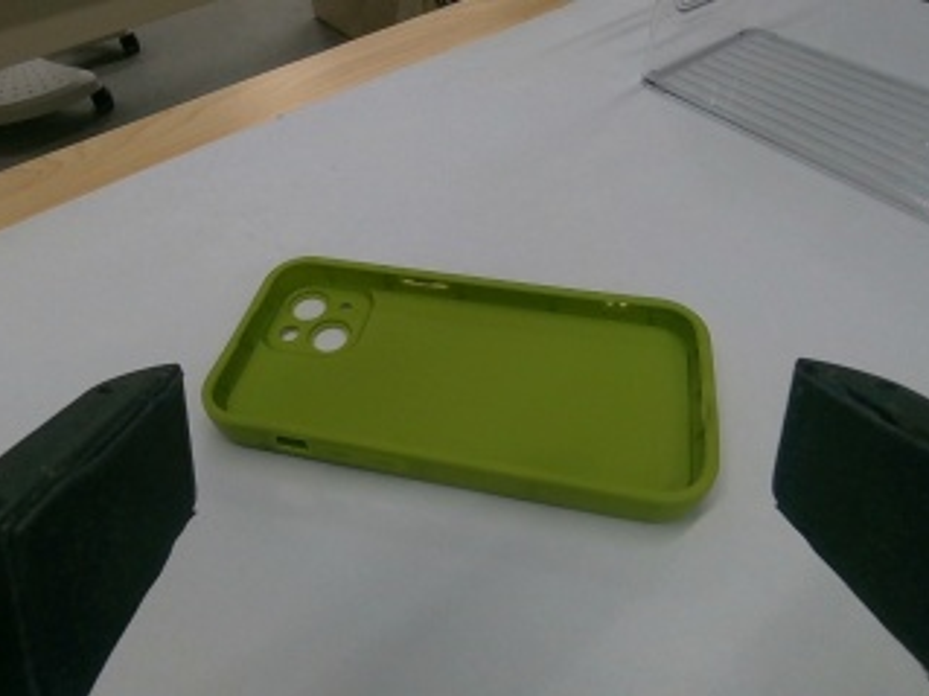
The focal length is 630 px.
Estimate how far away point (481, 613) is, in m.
0.161
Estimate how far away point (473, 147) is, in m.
0.302
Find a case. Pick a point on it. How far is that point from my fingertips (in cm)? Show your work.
Where the fingertips would meet: pixel (471, 391), depth ≈ 11.4 cm
Case: pixel (467, 382), depth ≈ 20.7 cm
Forward = object depth - fingertip depth = 20.7 - 11.4 = 9.3 cm
Right of the fingertips ≈ 0.7 cm
Down from the fingertips ≈ 0.4 cm
Straight-line distance = √(forward² + right² + down²) = √(9.3² + 0.7² + 0.4²) = 9.3 cm
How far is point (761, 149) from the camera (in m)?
0.282
